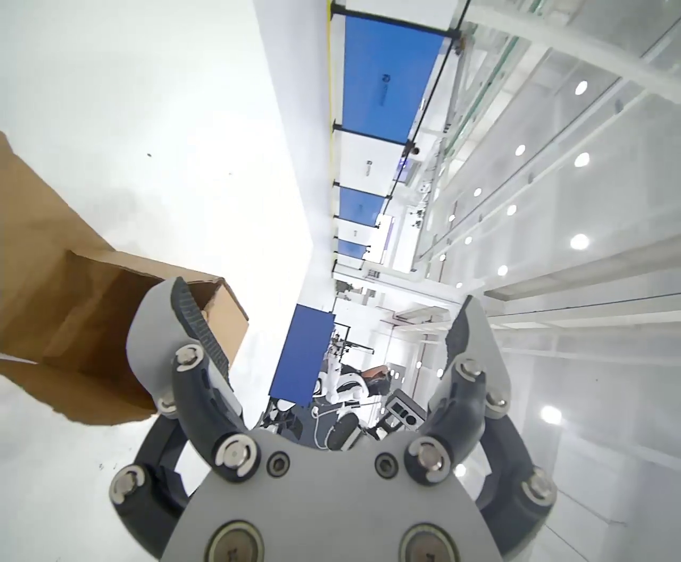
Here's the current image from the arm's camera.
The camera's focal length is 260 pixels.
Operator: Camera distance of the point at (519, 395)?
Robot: 5.80m
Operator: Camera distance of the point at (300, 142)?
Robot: 2.44m
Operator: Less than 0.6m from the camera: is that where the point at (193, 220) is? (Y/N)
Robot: Y
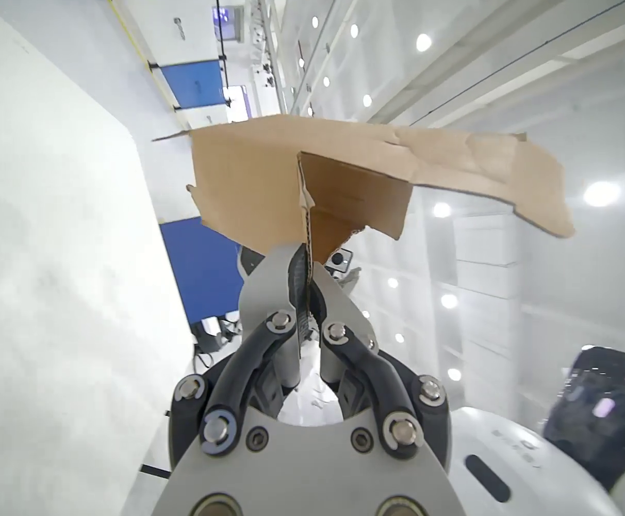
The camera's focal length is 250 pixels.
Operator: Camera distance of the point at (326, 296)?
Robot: 0.11m
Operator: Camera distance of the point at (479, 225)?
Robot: 4.94m
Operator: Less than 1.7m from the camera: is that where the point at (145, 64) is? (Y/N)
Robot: N
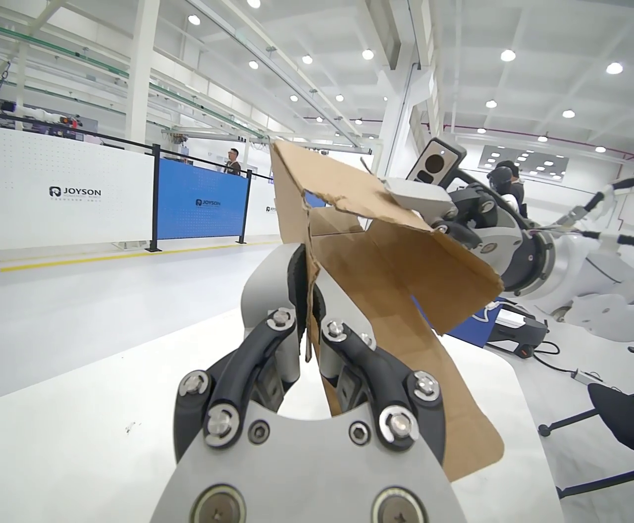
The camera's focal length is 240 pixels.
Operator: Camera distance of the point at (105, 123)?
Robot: 3.55m
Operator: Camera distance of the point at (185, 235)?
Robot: 3.03m
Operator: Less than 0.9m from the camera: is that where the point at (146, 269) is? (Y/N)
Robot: N
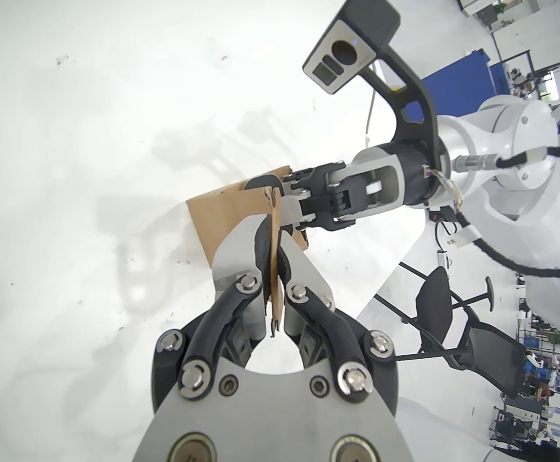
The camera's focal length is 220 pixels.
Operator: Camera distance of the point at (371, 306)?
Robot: 1.63m
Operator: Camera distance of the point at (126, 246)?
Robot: 0.20m
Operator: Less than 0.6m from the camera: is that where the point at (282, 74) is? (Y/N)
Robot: Y
